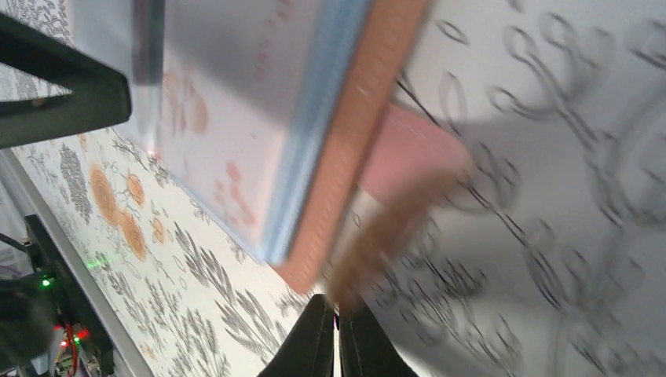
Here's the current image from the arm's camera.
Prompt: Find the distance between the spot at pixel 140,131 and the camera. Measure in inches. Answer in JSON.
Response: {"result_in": 5.0}

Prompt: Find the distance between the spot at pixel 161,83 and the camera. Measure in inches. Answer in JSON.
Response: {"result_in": 4.3}

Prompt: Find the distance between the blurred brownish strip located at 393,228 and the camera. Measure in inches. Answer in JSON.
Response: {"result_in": 3.2}

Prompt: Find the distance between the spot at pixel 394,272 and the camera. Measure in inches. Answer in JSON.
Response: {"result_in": 3.4}

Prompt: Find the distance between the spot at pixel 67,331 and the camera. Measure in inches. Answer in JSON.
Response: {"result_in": 13.0}

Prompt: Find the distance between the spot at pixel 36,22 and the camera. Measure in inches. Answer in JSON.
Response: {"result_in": 8.4}

